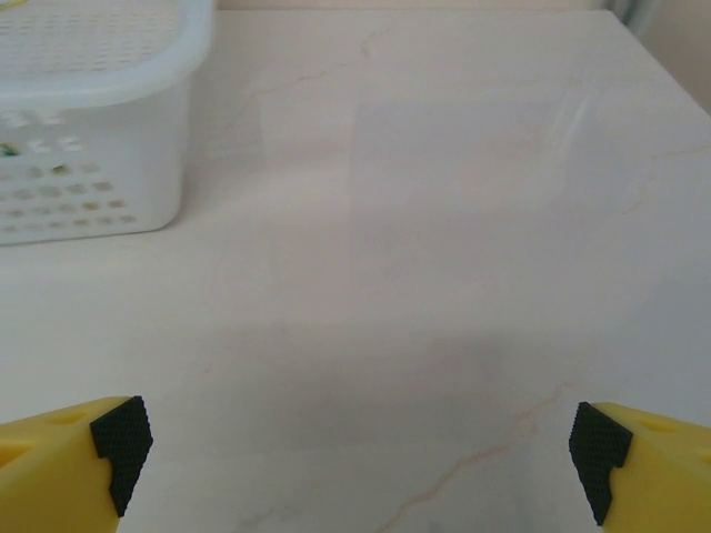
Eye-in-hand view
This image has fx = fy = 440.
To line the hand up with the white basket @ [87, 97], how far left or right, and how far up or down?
left 81 mm, then up 59 mm
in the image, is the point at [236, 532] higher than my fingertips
no
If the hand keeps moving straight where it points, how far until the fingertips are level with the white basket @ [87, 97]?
about 68 mm
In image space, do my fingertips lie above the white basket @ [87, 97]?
no
